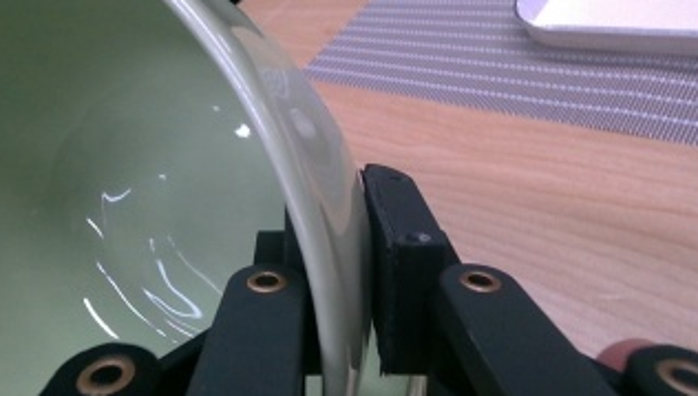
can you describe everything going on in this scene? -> a black gripper has its two fingers on either side of the rim of a shiny, pale green bowl. the bowl fills the left side, and behind it is a light wood-grain surface. at the top right there's a grey woven mat with lighter stripes and part of a pale, round-cornered object on it.
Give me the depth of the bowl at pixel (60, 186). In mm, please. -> About 158 millimetres.
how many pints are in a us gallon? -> there are 8 pints in a us gallon.
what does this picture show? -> a black robotic gripper pinching the edge of a glossy greenish bowl over a wood-grain tabletop.
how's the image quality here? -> a bit soft and grainy
